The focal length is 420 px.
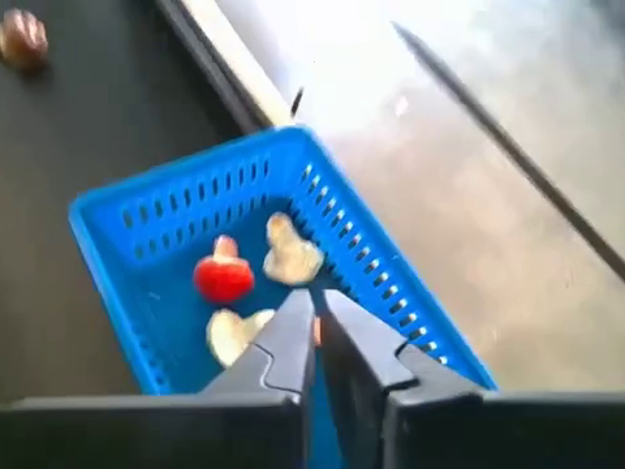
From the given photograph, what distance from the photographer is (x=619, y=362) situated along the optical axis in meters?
1.270

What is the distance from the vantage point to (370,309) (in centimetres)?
20.4

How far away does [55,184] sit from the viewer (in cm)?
22.2

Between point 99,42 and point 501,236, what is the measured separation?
1335mm

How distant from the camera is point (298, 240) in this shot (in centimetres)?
21.4

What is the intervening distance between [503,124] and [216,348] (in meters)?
1.739

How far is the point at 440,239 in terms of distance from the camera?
51.62 inches

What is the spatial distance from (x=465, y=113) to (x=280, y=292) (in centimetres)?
160.2

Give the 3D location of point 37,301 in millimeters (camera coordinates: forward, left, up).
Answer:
(193, 132, -32)

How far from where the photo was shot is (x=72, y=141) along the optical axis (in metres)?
0.237

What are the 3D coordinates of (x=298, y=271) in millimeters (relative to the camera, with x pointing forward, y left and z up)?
(209, 7, -18)

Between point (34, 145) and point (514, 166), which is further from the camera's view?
point (514, 166)

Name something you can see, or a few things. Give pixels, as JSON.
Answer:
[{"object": "blue basket", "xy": [253, 258]}]

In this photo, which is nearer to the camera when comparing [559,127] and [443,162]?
[443,162]

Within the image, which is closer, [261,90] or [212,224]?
[212,224]

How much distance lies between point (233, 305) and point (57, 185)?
0.118 metres

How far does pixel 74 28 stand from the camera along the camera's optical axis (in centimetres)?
27.8

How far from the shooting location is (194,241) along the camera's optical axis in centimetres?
21.5
